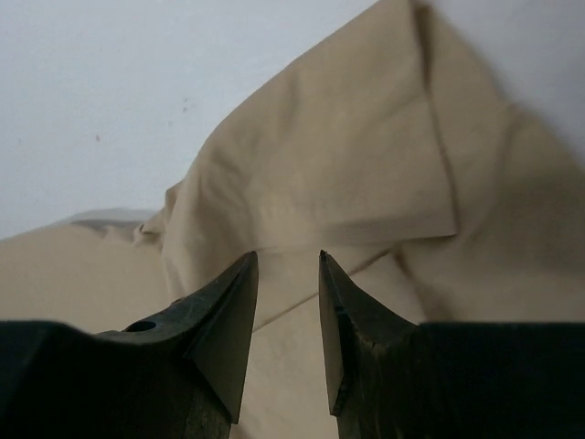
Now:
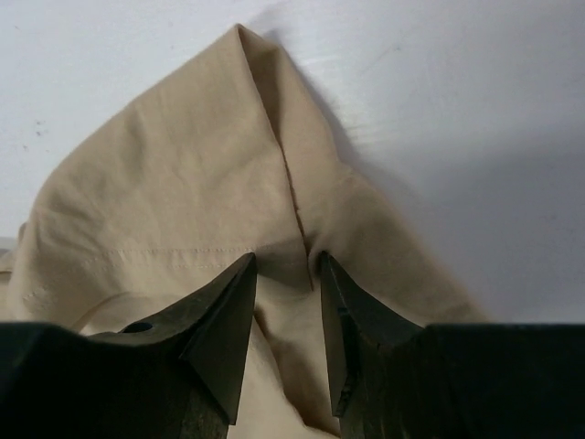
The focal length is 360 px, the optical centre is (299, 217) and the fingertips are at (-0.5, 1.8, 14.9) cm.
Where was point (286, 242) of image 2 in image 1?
[429, 184]
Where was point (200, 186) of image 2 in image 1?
[348, 136]
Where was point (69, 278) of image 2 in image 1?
[220, 229]
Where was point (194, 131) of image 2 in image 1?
[350, 84]
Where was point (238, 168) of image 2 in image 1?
[386, 118]
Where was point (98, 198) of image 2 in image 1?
[250, 153]
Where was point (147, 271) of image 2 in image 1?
[288, 222]
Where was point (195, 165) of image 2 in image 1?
[345, 118]
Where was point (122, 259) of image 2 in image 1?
[262, 214]
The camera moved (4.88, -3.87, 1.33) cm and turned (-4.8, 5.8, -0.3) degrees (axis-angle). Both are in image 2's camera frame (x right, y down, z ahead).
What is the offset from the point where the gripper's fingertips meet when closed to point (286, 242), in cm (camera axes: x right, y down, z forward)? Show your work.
Same point in image 1: (429, 184)
Lens distortion: small
Corrected for the turn = (429, 184) rotated by (4.8, -5.8, 0.3) degrees = (391, 155)
Shift in x = 391 − 286 = 105 px
Pixels from centre = 391 − 299 = 92 px
Depth = (focal length × move right − pixels from centre × move ahead) / shift = (360 × 4.88 − 92 × 1.33) / 105 = (1756.8 − 122.36) / 105 = 1634.44 / 105 = 15.6 cm
Right of the camera = (x − centre x) × depth / focal length = (286 − 299) × 15.6 / 360 = -0.6 cm
Down from the camera = (y − centre y) × depth / focal length = (242 − 217) × 15.6 / 360 = 1.1 cm
From the fingertips = (right, down, depth) − fingertips = (-0.6, 1.1, 15.6) − (-0.5, 1.8, 14.9) = (-0.1, -0.7, 0.7) cm
Between the fingers? maybe
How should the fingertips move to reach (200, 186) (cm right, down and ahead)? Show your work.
Same point in image 1: (348, 136)
Lens distortion: small
Corrected for the turn = (348, 136) rotated by (4.8, -5.8, 0.3) degrees = (312, 105)
Shift in x = 312 − 200 = 112 px
Pixels from centre = 312 − 299 = 13 px
Depth = (focal length × move right − pixels from centre × move ahead) / shift = (360 × 4.88 − 13 × 1.33) / 112 = (1756.8 − 17.29) / 112 = 1739.51 / 112 = 15.5 cm
Right of the camera = (x − centre x) × depth / focal length = (200 − 299) × 15.5 / 360 = -4.3 cm
Down from the camera = (y − centre y) × depth / focal length = (186 − 217) × 15.5 / 360 = -1.3 cm
From the fingertips = (right, down, depth) − fingertips = (-4.3, -1.3, 15.5) − (-0.5, 1.8, 14.9) = (-3.8, -3.1, 0.6) cm
Between the fingers? no
